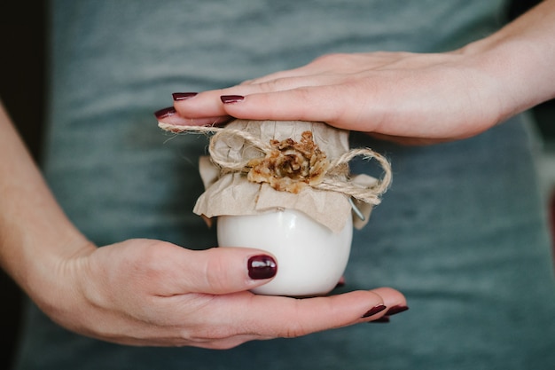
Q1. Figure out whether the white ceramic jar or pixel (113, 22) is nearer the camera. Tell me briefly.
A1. The white ceramic jar, I think.

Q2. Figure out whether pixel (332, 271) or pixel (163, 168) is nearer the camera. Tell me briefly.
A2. Pixel (332, 271), I think.

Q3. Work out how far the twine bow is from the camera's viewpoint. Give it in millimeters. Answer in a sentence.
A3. That's 346mm.

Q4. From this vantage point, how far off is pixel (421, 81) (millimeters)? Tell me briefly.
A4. 367mm, roughly.

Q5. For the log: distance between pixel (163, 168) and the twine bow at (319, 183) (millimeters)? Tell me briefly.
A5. Best guess: 138mm.

